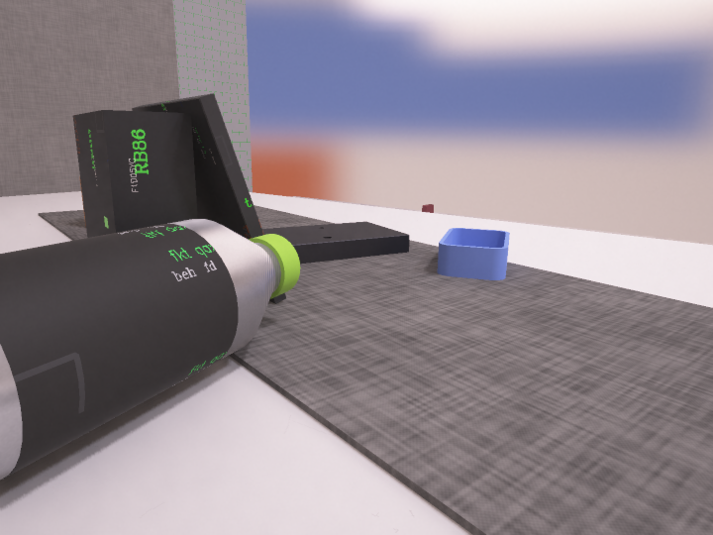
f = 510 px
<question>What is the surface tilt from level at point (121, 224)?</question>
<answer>About 90°.</answer>
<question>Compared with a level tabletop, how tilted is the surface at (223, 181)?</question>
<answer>About 72°.</answer>
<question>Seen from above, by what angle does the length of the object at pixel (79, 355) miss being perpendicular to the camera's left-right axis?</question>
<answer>About 27°.</answer>
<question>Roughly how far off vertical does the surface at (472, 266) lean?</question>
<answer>About 0°.</answer>
